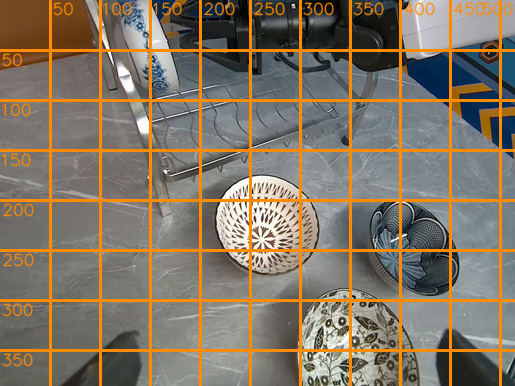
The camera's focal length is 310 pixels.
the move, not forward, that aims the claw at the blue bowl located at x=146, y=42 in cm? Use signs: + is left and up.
[+16.9, +5.4]
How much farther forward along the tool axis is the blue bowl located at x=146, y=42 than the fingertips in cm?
32.6
